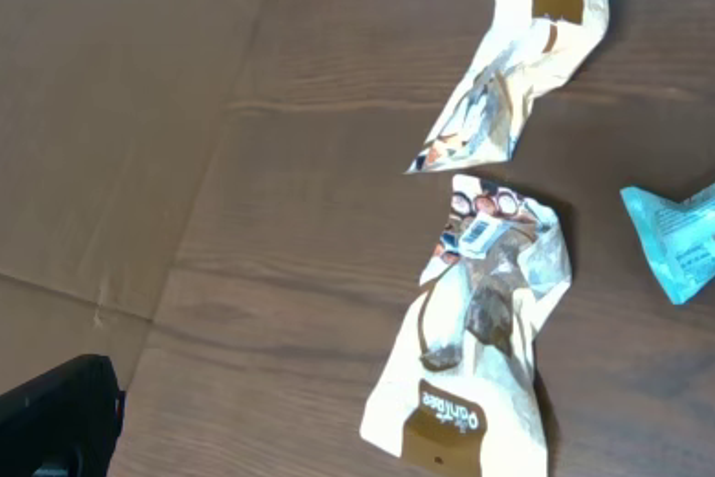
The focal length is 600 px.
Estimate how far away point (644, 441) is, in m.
0.39
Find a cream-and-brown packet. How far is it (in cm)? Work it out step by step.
Location: (451, 415)
Opposite edges: (447, 474), (543, 206)
Apparent size = √((543 − 447)² + (474 − 206)²) = 285 px
Physical size ≈ 20.1 cm
Depth = focal length × physical size / apparent size = 600 × 20.1 / 285 = 42.3 cm
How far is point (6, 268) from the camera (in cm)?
50.0
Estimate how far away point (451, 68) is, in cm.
58.3
